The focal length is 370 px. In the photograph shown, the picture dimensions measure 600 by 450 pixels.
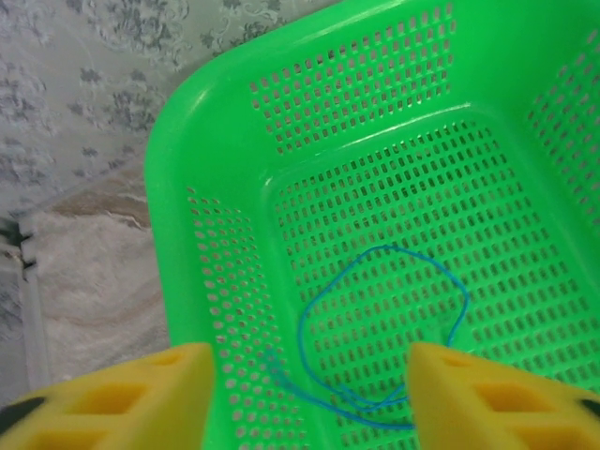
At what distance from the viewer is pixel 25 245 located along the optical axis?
35.8 centimetres

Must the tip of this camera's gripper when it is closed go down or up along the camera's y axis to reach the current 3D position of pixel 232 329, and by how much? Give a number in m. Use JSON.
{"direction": "down", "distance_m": 0.021}

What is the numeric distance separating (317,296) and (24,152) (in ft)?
0.879

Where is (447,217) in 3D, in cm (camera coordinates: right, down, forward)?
(9.8, -0.5, 25.1)

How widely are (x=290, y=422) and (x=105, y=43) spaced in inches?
10.70

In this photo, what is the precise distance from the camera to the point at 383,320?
0.242m

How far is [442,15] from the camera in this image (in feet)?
0.697

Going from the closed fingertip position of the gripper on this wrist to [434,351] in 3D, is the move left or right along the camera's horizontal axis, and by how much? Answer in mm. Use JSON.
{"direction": "right", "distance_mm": 28}

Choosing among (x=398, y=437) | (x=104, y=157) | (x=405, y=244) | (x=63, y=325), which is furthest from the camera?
(x=104, y=157)

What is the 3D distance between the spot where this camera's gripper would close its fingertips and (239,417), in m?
0.108

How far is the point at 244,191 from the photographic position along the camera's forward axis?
27.0 centimetres

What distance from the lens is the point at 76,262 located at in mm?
317

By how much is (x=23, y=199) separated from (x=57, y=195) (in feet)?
0.092

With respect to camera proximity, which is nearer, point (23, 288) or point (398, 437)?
point (398, 437)

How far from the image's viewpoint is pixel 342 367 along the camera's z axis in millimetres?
239

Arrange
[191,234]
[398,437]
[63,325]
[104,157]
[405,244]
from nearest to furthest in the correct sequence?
[191,234] < [398,437] < [405,244] < [63,325] < [104,157]

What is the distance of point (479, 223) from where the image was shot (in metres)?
0.246

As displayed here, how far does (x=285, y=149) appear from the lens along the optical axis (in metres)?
0.274

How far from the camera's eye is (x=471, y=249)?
242 millimetres

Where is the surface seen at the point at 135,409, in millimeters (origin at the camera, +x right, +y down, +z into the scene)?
(-28, 31, 61)

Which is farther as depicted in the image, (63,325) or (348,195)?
(63,325)

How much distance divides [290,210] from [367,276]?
76mm

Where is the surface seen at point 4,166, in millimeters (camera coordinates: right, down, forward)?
(-252, -50, 305)

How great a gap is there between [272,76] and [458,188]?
14.6cm

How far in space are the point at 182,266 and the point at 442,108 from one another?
0.693 feet

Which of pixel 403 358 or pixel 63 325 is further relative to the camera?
pixel 63 325

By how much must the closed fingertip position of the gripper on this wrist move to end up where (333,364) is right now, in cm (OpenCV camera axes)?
(1.8, 5.6, 14.9)
